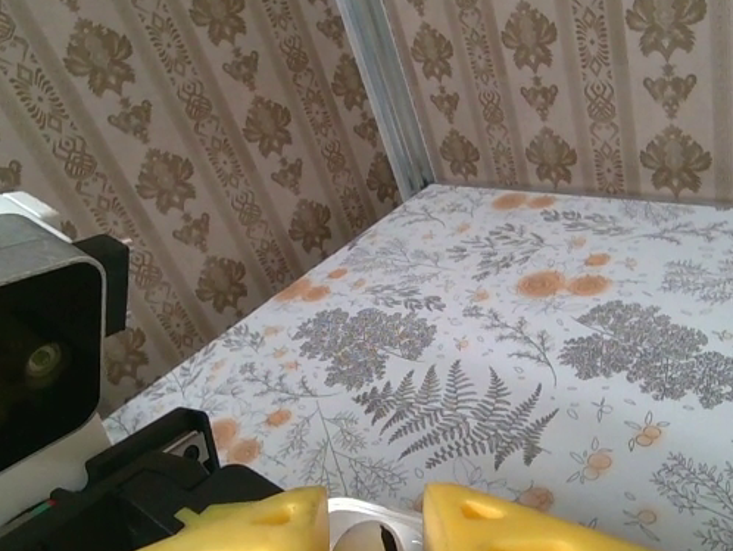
Is the spot at pixel (140, 114) further away from the camera than the spot at pixel (618, 336)?

Yep.

How far from the spot at pixel (390, 286) is the spot at pixel (618, 336)? Give it in millimeters. No need to be exact. Write numbers in words.

Two hundred thirty-seven millimetres.

Guess how far the spot at pixel (568, 333) is from the lens. Give it in millimeters. No need to be exact. Write numbers in words.

Four hundred thirty-seven millimetres.

Which one is more in the foreground, the spot at pixel (390, 286) or the spot at pixel (15, 475)?

The spot at pixel (15, 475).

In the actual world, the spot at pixel (140, 114) is how far from the spot at pixel (306, 293)? Give it in millimeters. No need to be exact. Write numbers in words.

Two hundred fifty-seven millimetres.

The spot at pixel (306, 293) or the spot at pixel (31, 239): which one is farther away from the camera?

The spot at pixel (306, 293).

